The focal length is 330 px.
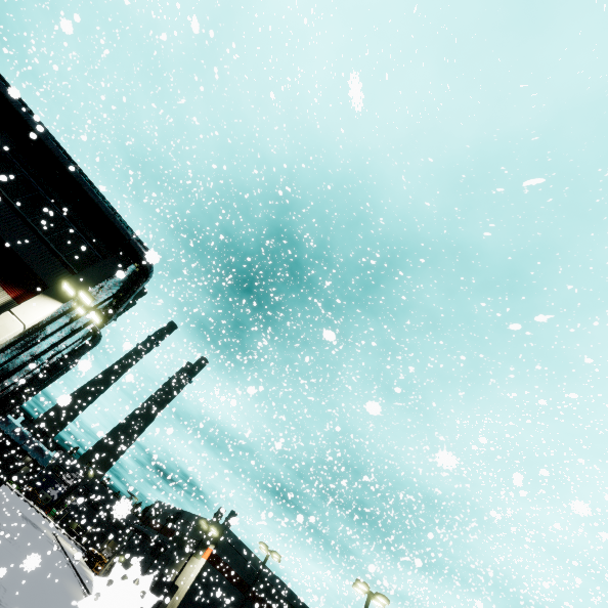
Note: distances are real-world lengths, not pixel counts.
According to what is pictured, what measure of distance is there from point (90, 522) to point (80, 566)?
122 feet

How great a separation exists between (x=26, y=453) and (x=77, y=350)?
68371mm

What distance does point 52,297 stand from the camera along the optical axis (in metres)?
16.1

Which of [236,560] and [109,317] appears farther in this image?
[236,560]

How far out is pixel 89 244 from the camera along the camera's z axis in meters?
18.1

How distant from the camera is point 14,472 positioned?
111 ft

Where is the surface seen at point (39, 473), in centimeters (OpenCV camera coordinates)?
(-6157, 3933, 7481)

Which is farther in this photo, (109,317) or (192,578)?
(192,578)

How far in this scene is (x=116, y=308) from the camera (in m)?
23.6

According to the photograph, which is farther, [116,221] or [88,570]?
[88,570]

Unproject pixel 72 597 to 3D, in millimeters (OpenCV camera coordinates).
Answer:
(-18462, 23308, 25622)

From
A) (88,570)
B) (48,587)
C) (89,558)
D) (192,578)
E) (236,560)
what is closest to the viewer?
(48,587)

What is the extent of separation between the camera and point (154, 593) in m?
35.6

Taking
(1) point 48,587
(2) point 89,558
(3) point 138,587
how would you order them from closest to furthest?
1. (3) point 138,587
2. (1) point 48,587
3. (2) point 89,558

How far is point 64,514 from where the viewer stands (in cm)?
6728

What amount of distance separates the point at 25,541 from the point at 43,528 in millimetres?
24639

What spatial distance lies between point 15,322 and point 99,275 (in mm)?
4344

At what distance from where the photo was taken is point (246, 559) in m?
36.8

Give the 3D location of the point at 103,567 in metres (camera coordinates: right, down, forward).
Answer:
(-28.17, 37.02, 45.38)

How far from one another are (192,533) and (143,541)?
1130 centimetres

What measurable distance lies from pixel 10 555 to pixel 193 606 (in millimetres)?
18536

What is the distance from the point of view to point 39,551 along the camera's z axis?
31.5m

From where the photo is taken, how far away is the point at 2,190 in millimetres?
16154
